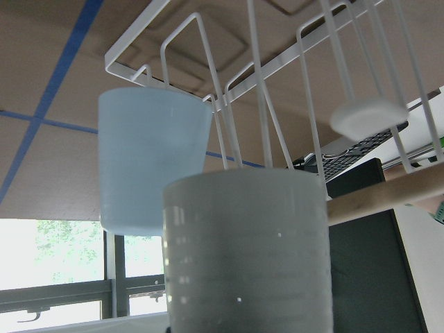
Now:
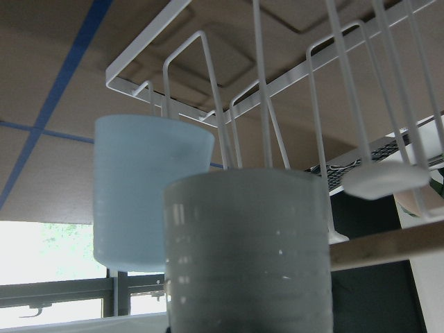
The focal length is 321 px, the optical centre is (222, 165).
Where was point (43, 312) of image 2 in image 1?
[41, 316]
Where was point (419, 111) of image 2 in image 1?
[407, 92]
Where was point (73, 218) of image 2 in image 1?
[72, 214]
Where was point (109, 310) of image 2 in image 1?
[108, 312]
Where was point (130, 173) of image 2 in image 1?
[134, 142]
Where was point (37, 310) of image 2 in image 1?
[35, 314]
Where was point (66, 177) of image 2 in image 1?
[65, 170]
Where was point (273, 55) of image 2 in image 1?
[265, 37]
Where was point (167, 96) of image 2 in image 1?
[165, 76]
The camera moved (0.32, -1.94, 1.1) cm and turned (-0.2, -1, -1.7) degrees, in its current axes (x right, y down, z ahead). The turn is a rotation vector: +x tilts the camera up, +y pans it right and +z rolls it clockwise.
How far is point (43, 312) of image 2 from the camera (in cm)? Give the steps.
Same point in image 1: (41, 316)
Lens distortion: small
Without the rotation = (41, 316) rotated by (0.2, 1, 1.7) degrees = (44, 308)
Disparity in y = 308 - 312 = -4 px, too small to triangulate
Depth ≈ 178.7 cm
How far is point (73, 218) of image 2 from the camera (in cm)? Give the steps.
Same point in image 1: (72, 214)
Lens distortion: small
Without the rotation = (72, 214) rotated by (0.2, 1, 1.7) degrees = (77, 208)
Disparity in y = 208 - 218 = -10 px
Pixels from centre = 208 - 165 = 43 px
Depth = (focal length * move down - pixels from centre * move ahead) / disparity = (321 * (-1.94) - 43 * 1.1) / (-10) = (-622.74 - 47.3) / (-10) = -670.04 / (-10) = 67.0 cm
